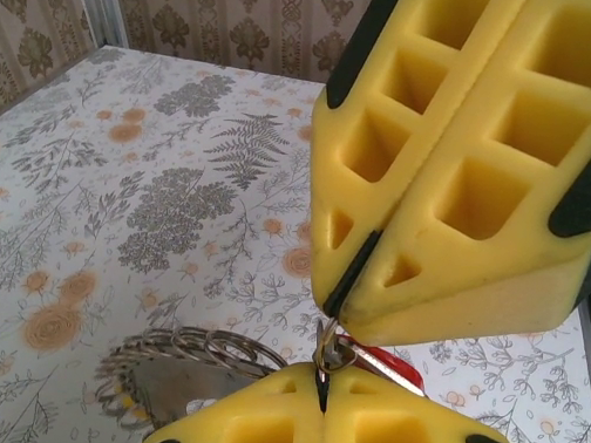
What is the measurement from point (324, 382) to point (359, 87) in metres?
0.052

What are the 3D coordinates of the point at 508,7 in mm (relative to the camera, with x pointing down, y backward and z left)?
(-31, -64, -31)

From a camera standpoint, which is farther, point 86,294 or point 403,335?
point 86,294

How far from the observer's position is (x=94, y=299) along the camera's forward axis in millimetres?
403

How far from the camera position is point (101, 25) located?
0.775m

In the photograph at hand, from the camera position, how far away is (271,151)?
561 mm

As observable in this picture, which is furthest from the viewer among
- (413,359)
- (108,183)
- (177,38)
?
(177,38)

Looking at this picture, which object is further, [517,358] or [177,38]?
[177,38]

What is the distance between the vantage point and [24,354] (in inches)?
14.37

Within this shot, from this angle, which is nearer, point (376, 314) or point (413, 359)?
point (376, 314)

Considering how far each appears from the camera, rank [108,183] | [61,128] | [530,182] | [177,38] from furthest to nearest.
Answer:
[177,38]
[61,128]
[108,183]
[530,182]

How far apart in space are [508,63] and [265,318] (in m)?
0.350

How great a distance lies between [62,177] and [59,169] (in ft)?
0.056

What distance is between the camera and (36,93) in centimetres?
64.7

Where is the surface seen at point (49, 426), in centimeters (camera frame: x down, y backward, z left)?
(14.4, -32.6, 17.2)

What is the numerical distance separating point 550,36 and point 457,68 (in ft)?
0.043

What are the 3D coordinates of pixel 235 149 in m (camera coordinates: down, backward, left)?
(-0.088, -0.564, 0.073)

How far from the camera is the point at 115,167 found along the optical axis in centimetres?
53.4

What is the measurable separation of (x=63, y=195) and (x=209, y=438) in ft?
1.632

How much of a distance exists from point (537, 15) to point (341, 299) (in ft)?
0.166

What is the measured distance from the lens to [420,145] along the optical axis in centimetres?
6.9

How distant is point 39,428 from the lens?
1.065ft

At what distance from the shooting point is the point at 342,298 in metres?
0.074
